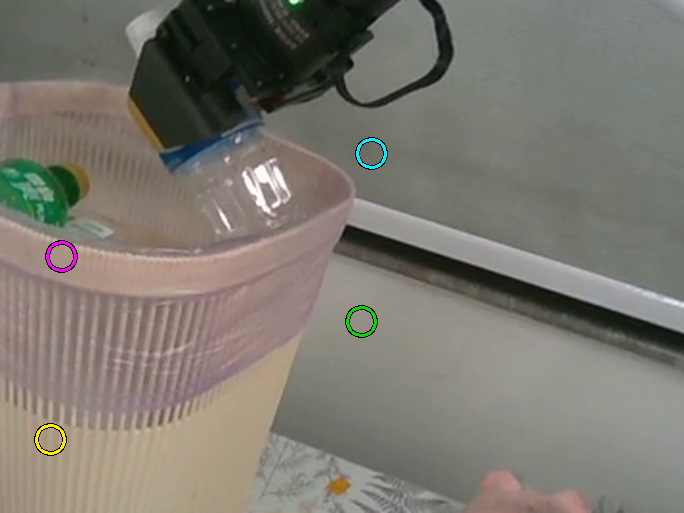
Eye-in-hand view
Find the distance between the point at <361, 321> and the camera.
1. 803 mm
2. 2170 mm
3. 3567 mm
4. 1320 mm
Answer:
1. 803 mm
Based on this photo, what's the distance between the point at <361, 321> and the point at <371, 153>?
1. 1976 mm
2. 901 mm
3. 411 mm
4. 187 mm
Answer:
4. 187 mm
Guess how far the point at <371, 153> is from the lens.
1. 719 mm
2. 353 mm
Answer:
1. 719 mm
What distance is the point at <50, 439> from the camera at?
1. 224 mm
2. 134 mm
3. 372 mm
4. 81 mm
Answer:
3. 372 mm
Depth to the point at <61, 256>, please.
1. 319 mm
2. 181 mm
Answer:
1. 319 mm
